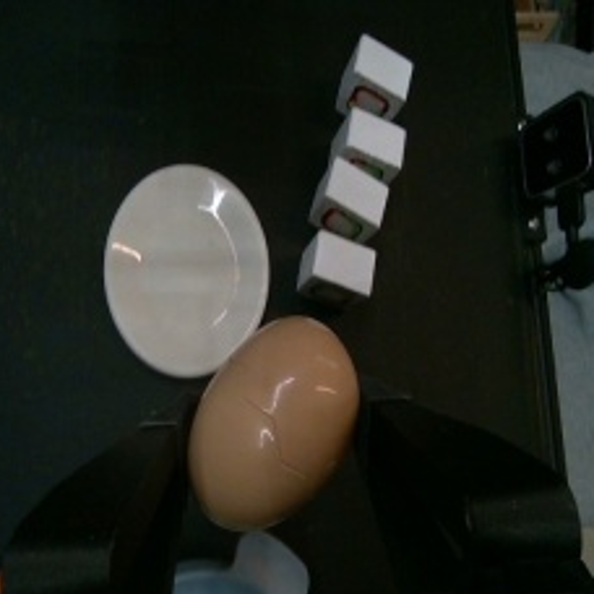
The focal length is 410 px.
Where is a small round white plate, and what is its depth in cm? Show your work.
Location: (188, 267)
Edge pixels: (105, 270), (267, 270)
Size in the image = 267 − 105 = 162 px
Real size ≈ 10.1 cm
Distance = focal length × real size ÷ size in the image = 410 × 10.1 ÷ 162 = 25.6 cm
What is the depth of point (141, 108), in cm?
27.0
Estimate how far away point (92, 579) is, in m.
0.069
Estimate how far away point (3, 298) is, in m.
0.242
